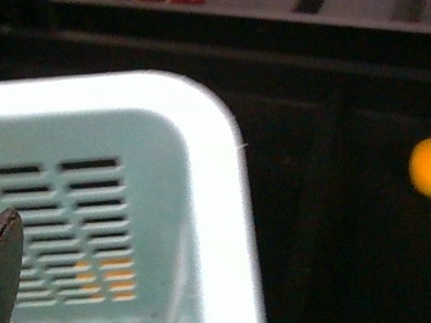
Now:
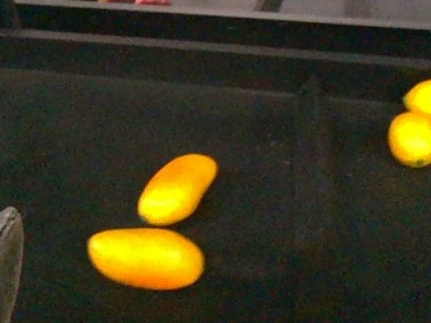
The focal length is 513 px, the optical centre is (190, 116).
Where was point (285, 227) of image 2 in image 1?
out of view
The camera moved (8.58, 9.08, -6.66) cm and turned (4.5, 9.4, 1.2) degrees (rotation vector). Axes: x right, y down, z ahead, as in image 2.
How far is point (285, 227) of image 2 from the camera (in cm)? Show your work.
Same point in image 1: out of view, so can't triangulate
Estimated depth: about 59.0 cm
